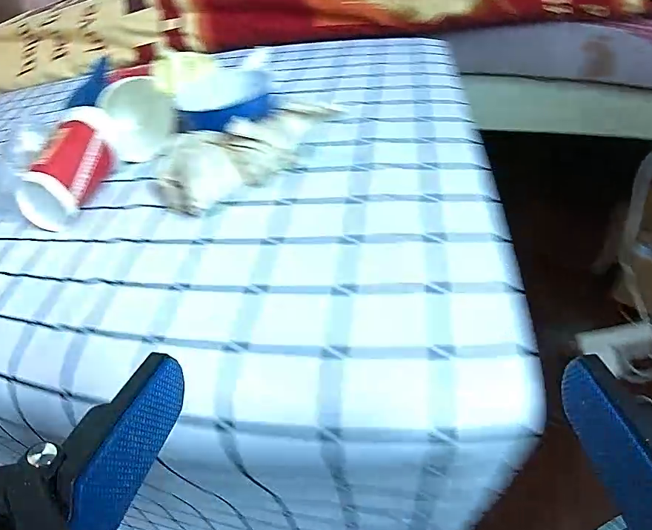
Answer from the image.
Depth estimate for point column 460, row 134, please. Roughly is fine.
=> approx. 33 centimeters
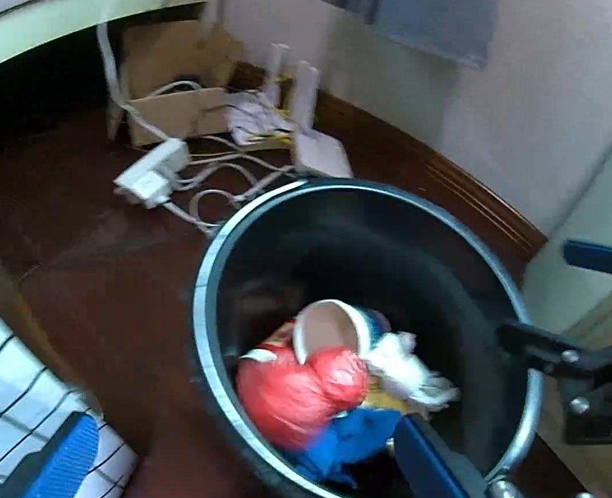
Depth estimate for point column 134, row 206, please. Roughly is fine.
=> approx. 54 centimeters
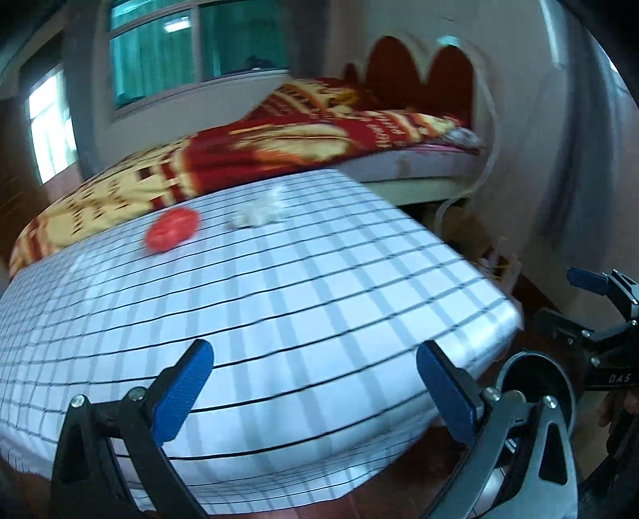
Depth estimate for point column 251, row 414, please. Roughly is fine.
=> approx. 15 centimeters
